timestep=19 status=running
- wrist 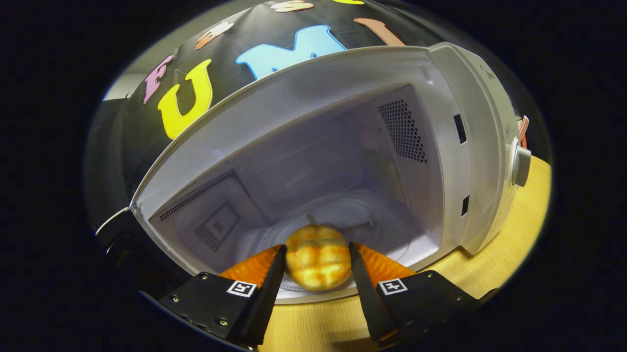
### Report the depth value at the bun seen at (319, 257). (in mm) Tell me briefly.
Somewhere near 121 millimeters.

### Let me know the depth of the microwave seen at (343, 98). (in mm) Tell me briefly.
72 millimeters from the camera.

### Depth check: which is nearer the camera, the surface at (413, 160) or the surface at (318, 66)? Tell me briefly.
the surface at (318, 66)

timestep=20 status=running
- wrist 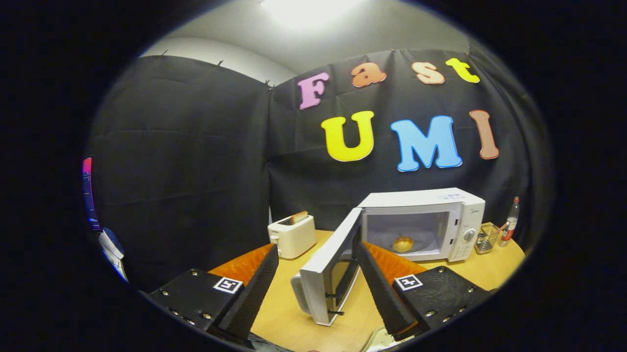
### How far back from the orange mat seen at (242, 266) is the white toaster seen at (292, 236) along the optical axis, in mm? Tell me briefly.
Estimated 441 millimeters.

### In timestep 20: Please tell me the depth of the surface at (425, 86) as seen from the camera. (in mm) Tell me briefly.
Close to 579 millimeters.

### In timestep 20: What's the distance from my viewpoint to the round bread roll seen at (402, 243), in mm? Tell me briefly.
Estimated at 436 millimeters.

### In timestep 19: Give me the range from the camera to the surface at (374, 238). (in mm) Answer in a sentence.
I'd say 195 millimeters.

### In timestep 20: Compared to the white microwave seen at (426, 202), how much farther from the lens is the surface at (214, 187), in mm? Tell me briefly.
Close to 370 millimeters.

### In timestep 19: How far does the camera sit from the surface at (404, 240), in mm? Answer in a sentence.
The surface at (404, 240) sits about 166 millimeters away.

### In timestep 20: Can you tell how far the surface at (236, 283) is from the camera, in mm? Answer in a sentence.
I'd estimate 67 millimeters.

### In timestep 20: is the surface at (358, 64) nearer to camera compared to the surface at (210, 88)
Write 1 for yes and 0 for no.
0

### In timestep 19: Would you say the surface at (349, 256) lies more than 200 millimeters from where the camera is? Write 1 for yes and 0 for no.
0

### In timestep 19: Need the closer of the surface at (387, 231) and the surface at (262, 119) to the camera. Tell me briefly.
Going with the surface at (262, 119).

